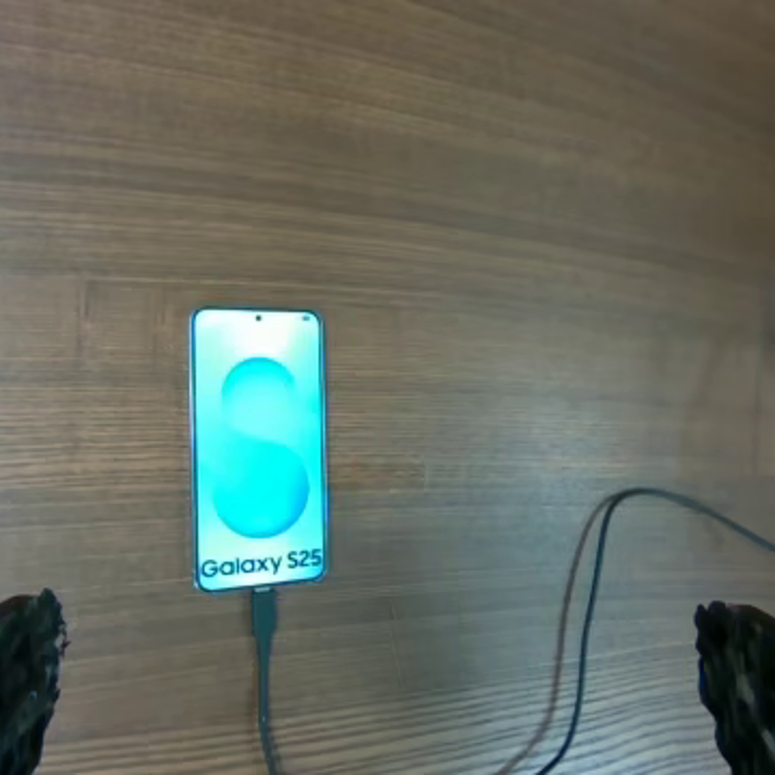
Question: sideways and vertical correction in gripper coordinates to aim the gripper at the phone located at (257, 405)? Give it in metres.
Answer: 0.070m to the left, 0.097m down

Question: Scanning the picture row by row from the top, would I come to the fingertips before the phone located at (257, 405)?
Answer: no

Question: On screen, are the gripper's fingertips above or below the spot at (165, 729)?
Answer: above

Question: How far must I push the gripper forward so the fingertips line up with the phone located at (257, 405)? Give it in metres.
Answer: 0.255m

